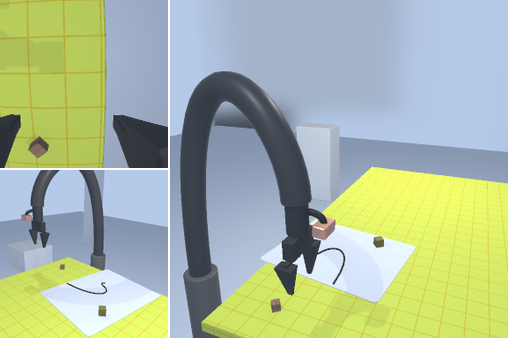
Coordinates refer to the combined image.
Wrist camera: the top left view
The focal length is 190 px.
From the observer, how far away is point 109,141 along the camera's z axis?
1.012 metres

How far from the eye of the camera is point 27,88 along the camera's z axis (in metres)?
0.268

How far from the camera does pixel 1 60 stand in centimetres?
25.6

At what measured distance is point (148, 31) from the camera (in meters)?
0.900
